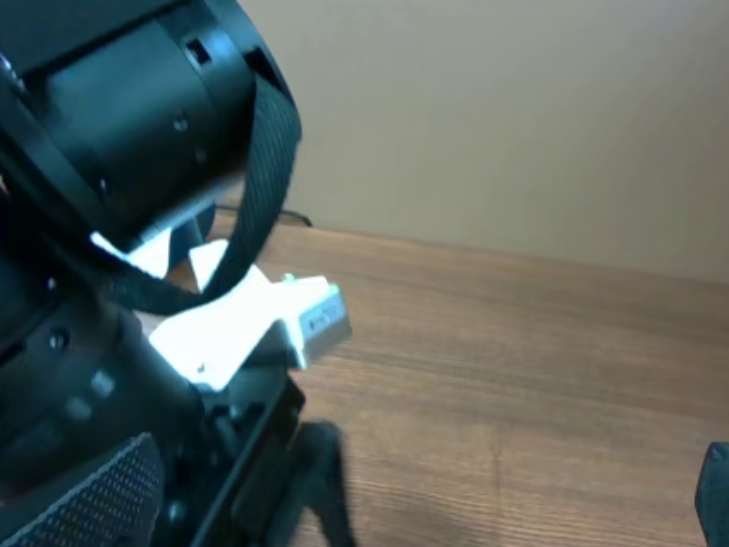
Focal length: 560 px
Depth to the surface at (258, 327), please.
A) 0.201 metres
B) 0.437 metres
A) 0.201 metres
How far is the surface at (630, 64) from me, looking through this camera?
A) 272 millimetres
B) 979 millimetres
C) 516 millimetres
C) 516 millimetres
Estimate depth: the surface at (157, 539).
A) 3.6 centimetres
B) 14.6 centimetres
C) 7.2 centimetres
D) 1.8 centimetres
B) 14.6 centimetres
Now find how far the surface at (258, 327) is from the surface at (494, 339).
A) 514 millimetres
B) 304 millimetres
B) 304 millimetres
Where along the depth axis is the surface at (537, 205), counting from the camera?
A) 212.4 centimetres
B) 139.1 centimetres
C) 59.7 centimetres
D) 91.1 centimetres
C) 59.7 centimetres
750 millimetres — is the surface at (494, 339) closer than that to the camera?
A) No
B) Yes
B) Yes
